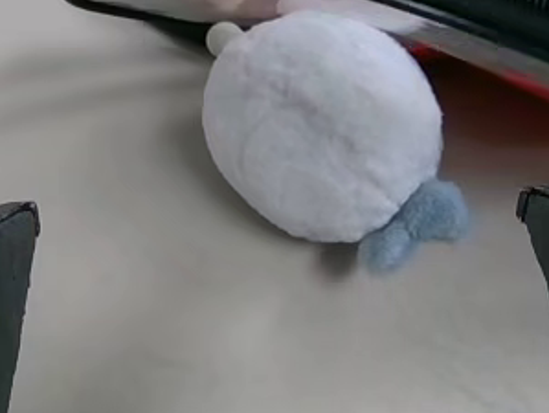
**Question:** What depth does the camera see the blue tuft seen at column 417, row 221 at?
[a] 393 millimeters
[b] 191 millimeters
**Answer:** b

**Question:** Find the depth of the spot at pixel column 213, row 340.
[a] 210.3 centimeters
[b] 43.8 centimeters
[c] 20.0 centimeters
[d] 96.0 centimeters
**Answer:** c

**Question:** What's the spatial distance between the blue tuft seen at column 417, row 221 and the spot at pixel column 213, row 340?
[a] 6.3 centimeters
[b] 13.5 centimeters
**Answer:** a

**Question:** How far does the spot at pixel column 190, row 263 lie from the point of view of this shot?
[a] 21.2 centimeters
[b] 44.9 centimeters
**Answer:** a

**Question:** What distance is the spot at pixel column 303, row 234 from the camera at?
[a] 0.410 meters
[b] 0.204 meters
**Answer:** b

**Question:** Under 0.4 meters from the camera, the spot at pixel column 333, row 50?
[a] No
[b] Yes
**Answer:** b

